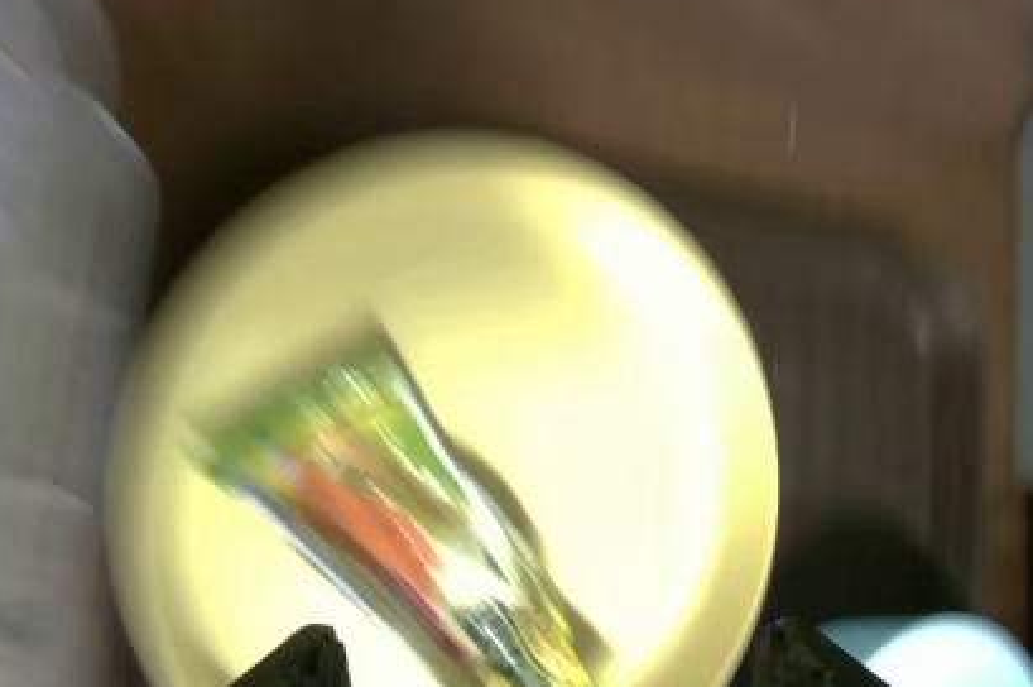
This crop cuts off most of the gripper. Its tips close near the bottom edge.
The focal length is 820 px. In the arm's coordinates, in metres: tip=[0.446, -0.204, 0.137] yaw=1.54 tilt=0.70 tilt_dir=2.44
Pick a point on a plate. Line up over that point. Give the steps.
Plate: at (546, 296)
Going straight down, the gripper lands at: (301, 538)
Error right in the picture ~ 0.070 m
Error up in the picture ~ 0.068 m
Picture right, in the arm's axes = (cos(yaw), sin(yaw)) = (cos(1.54), sin(1.54)) = (0.031, 1.000)
Picture up, in the arm's axes = (-sin(yaw), cos(yaw)) = (-1.000, 0.031)
Move = error right * picture right + error up * picture up = 0.070 * (0.031, 1.000) + 0.068 * (-1.000, 0.031) = (-0.066, 0.072) m
Target = tip + move = (0.446, -0.204) + (-0.066, 0.072) = (0.380, -0.132) m
Length of the move = sqrt((-0.066)**2 + 0.072**2) = 0.098 m
Lined up to begin with (within 0.02 m)? 0.098 >= 0.02, so no
